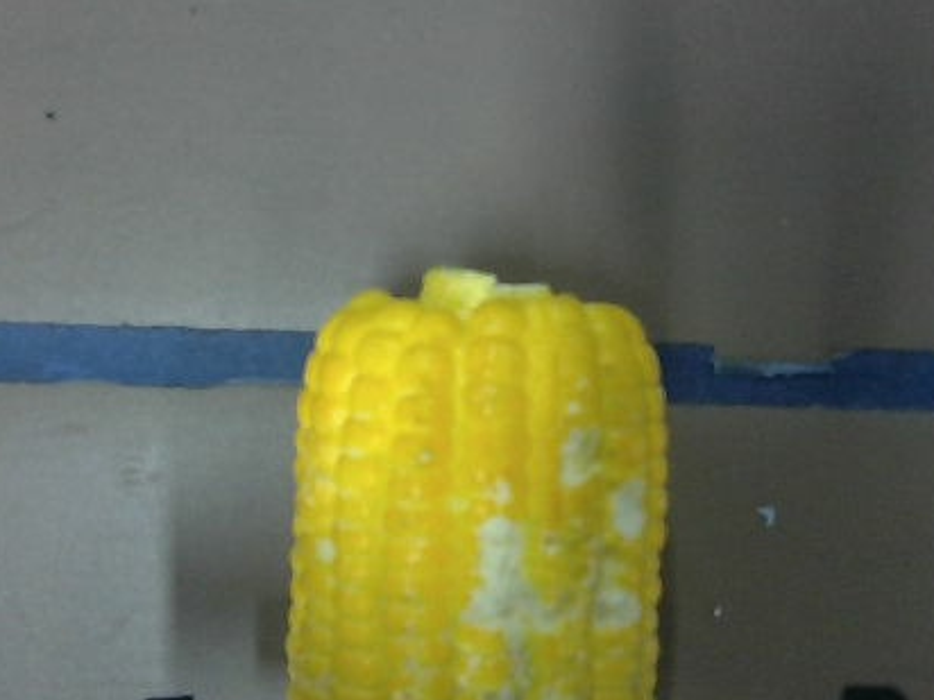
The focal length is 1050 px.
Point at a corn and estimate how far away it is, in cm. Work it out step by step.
Location: (481, 472)
Edge pixels: (293, 572), (660, 587)
Apparent size = √((660 - 293)² + (587 - 572)²) = 367 px
Real size ≈ 4.8 cm
Depth = focal length · real size / apparent size = 1050 · 4.8 / 367 = 13.7 cm
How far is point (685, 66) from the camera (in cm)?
17.1
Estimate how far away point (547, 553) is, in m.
0.131
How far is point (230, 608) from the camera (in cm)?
17.5
